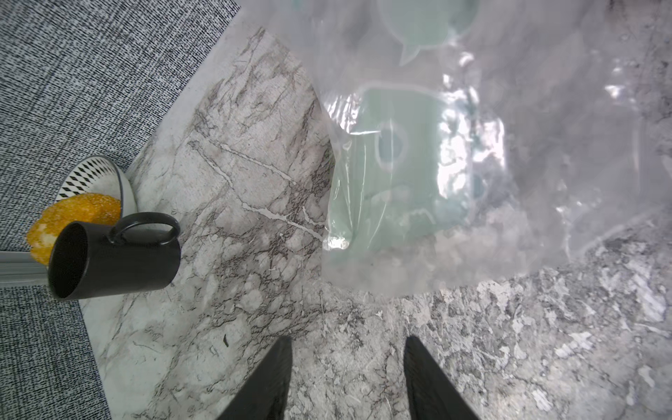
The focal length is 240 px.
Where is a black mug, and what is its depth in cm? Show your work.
Pixel: (122, 258)
Endpoints: (110, 226), (118, 294)
Apparent size = sqrt((118 - 110)^2 + (294 - 226)^2) = 68 px
Physical size: about 7.8 cm
Distance from the camera = focal length * physical size / apparent size = 240 * 7.8 / 68 = 27.5 cm
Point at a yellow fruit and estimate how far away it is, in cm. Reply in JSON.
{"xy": [89, 207], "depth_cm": 31.6}
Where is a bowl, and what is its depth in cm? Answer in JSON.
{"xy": [96, 175], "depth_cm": 40.1}
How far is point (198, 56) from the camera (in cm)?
36.0
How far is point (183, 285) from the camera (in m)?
0.310
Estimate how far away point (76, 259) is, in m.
0.275
